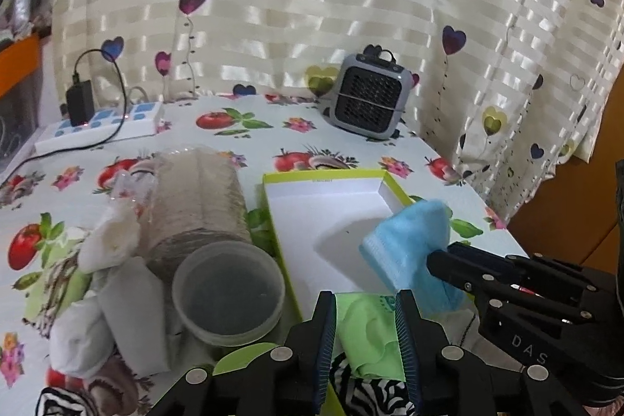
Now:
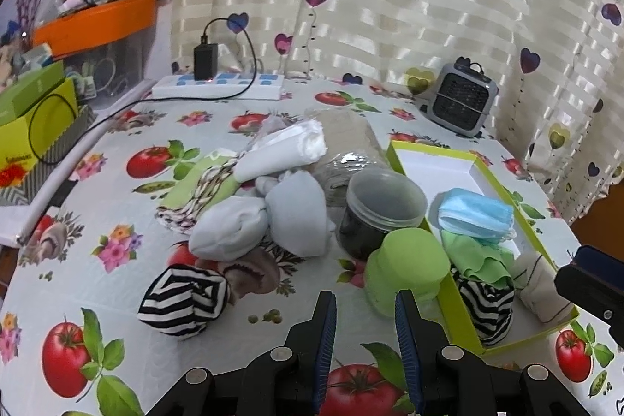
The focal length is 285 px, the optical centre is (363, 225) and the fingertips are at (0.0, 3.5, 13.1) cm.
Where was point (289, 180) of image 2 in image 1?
[112, 282]
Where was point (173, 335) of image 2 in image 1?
out of view
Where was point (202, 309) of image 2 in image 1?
out of view
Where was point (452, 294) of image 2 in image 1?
[337, 411]
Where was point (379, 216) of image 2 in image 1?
[203, 329]
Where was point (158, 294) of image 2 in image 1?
out of view
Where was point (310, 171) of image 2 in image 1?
[145, 257]
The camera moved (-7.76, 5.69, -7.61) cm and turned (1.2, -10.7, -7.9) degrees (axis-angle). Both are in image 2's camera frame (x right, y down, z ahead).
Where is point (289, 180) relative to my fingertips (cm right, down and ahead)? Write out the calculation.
Match in image 1: (112, 282)
Lens distortion: too large to triangulate
Estimated depth: about 22.9 cm
Right of the camera: about -6.1 cm
Down from the camera: about -3.8 cm
Offset = (right, down, depth) - fingertips = (-6.1, -3.8, 22.9) - (0.0, 3.5, 13.1) = (-6.1, -7.3, 9.8) cm
Would closing now pinch that exact spot? no
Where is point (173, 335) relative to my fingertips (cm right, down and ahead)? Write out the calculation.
Match in image 1: out of view, so can't triangulate
Estimated depth: about 15.8 cm
Right of the camera: about -13.5 cm
Down from the camera: about 7.8 cm
Offset = (right, down, depth) - fingertips = (-13.5, 7.8, 15.8) - (0.0, 3.5, 13.1) = (-13.5, 4.3, 2.7) cm
Would closing now pinch that exact spot? no
